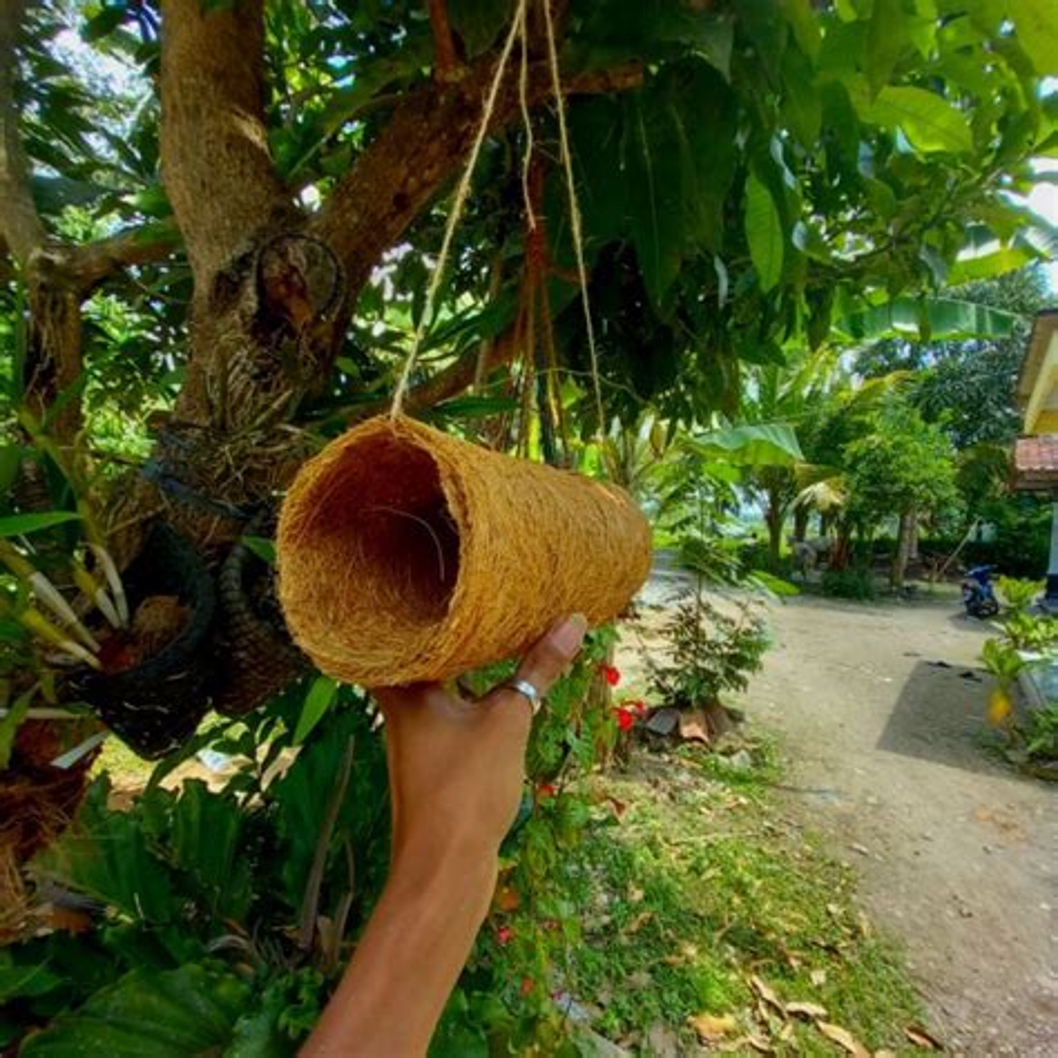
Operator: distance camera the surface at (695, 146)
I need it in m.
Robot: About 0.715 m from the camera.
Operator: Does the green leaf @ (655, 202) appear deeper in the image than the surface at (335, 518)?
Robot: yes
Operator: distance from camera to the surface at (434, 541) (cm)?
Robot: Maybe 67.3 cm.
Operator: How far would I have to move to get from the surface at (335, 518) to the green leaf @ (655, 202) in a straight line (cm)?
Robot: Approximately 41.5 cm.
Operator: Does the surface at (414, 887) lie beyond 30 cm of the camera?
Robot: yes
